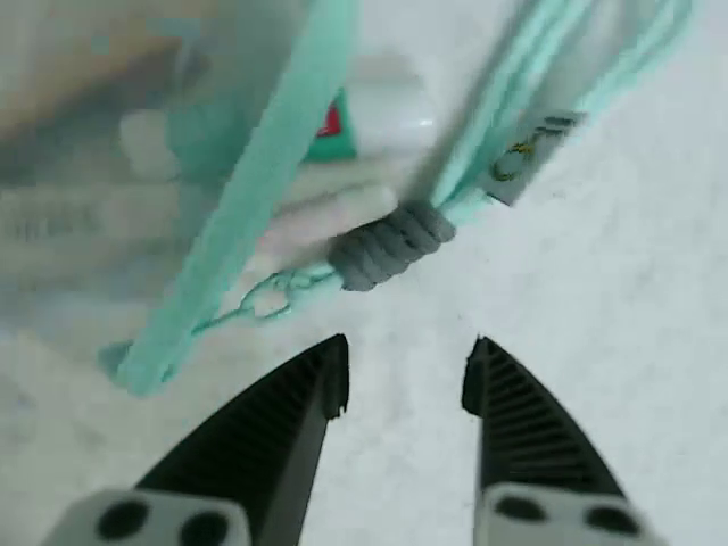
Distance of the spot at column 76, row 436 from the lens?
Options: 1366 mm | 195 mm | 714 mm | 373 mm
195 mm
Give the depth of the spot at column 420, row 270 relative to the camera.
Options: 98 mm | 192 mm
192 mm
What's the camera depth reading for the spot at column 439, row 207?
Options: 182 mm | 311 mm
182 mm
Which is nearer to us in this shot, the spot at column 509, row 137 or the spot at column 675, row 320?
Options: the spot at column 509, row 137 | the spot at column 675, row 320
the spot at column 509, row 137
